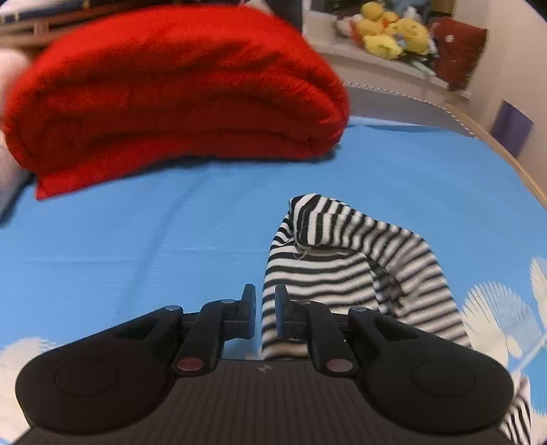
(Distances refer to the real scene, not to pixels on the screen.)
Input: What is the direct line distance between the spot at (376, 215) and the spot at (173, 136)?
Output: approx 31.5 centimetres
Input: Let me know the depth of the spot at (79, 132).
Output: It's roughly 25.4 centimetres from the lens.
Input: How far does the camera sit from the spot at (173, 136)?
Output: 31.9 centimetres, roughly.
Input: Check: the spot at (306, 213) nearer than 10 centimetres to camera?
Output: No.
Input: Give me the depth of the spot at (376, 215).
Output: That's 35.5 centimetres.
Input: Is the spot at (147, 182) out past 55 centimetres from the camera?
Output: No.
